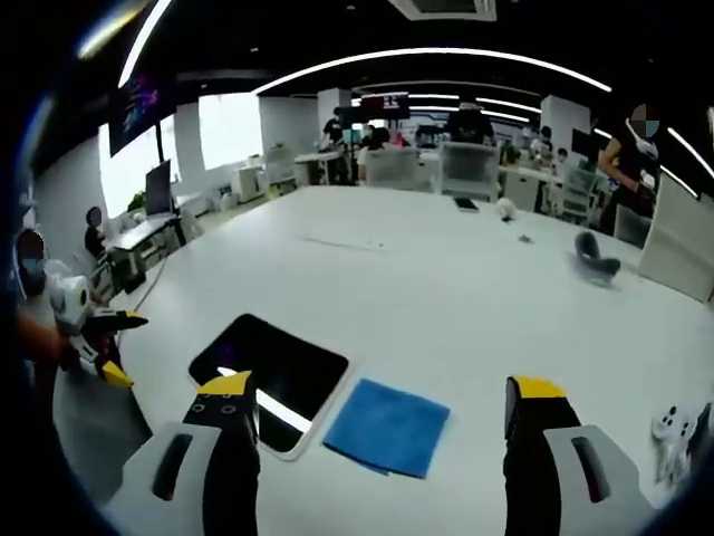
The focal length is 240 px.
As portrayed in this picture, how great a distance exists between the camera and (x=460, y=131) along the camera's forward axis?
183.1 centimetres

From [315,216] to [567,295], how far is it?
0.801m

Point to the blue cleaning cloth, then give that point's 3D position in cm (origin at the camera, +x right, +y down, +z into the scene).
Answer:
(386,426), at (1.5, 16.4, 21.3)

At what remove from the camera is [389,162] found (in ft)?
6.357

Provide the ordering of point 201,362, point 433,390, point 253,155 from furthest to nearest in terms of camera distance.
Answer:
1. point 253,155
2. point 201,362
3. point 433,390

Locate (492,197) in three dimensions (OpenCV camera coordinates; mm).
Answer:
(868, -543, 1478)

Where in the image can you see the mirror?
(268, 373)

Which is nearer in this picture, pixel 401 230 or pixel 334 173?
pixel 401 230

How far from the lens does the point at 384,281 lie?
45.5 cm

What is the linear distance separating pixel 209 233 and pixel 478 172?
1660 millimetres

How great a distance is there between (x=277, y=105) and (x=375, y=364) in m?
6.613

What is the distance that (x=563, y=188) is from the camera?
1736 millimetres

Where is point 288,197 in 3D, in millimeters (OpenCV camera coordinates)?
(-425, -383, 1100)

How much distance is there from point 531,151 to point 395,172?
2.870 metres

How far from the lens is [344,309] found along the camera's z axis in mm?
392

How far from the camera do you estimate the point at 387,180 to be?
202.6cm

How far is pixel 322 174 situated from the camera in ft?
13.868

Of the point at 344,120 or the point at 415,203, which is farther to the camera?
the point at 344,120

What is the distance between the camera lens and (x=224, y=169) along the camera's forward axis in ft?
13.462

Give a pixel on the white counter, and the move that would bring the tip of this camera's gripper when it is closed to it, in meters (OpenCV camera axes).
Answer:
[446, 292], offset (0.127, -0.019, 0.292)
